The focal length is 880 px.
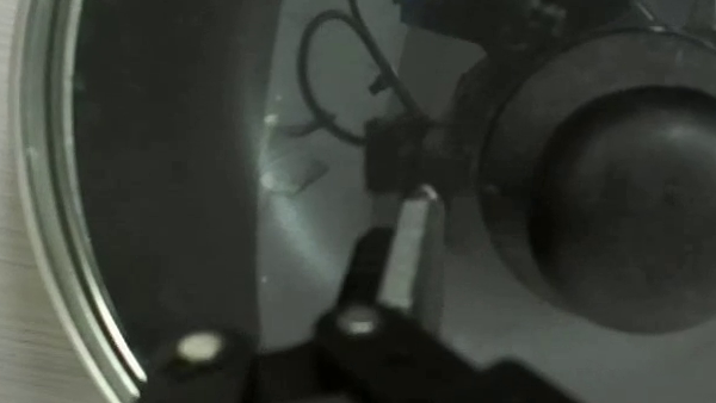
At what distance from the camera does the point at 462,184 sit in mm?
230

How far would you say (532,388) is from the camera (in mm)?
95

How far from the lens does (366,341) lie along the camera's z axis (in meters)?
0.114

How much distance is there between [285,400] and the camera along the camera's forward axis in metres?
0.114

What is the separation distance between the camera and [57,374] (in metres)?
0.351

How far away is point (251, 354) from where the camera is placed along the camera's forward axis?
0.372ft
